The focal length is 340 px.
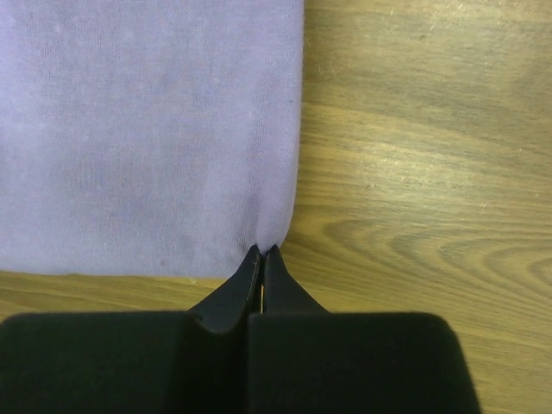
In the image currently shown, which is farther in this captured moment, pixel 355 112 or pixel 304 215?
pixel 304 215

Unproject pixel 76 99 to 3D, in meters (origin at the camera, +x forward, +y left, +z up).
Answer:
(0.127, 0.077, 0.041)

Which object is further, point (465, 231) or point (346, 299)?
point (346, 299)

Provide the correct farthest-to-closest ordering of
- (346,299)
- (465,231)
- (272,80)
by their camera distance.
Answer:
(346,299)
(465,231)
(272,80)

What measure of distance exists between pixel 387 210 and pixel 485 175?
0.038 meters

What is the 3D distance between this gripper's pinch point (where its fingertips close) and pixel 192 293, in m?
0.047

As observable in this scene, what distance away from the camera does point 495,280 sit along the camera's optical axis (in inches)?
5.83

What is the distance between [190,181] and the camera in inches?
5.43

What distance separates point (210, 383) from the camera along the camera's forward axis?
0.051 meters

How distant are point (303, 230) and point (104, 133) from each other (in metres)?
0.089

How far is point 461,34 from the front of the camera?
108 millimetres

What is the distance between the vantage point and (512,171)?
126 millimetres

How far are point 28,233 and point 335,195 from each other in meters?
0.141

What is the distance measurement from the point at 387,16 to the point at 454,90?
34mm

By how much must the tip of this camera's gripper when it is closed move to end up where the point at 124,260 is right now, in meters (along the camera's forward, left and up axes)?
(0.009, 0.066, -0.005)

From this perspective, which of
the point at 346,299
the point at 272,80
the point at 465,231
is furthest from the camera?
the point at 346,299

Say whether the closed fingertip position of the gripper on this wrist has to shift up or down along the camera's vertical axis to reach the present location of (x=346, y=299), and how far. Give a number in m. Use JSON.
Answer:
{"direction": "down", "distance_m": 0.023}

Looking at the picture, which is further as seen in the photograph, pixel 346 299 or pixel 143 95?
pixel 346 299

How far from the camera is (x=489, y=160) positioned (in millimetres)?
125

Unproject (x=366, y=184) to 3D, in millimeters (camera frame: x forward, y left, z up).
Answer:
(134, -35, 10)

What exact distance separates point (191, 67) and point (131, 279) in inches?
4.19

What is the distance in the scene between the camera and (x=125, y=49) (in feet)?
0.385

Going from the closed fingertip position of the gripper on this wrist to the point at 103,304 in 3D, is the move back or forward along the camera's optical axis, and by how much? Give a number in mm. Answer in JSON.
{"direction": "forward", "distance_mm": 28}

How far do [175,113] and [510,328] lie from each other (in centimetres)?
17.8

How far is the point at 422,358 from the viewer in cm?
3.1

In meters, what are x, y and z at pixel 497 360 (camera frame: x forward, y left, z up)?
(0.169, -0.110, -0.076)

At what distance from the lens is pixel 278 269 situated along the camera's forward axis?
11.5 centimetres
